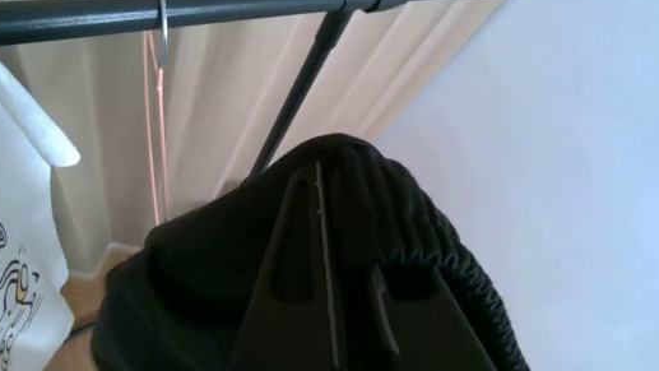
depth excess of point (x=139, y=219) over point (x=375, y=26): 19.6cm
est. distance point (x=139, y=219) to point (x=83, y=226): 19.4cm
point (x=434, y=55) camera range: 133.9cm
nearest to cam (point (x=83, y=226)|point (x=451, y=153)): point (x=83, y=226)
depth reading for point (x=75, y=356): 109.6cm
range to point (x=462, y=163): 152.8cm
